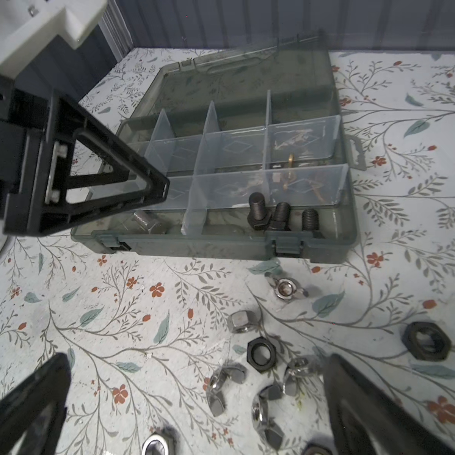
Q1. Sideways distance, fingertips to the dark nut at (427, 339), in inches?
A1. right 6.8 inches

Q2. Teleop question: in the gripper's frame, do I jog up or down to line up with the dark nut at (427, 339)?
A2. down

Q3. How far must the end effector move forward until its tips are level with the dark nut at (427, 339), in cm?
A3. 7.5 centimeters

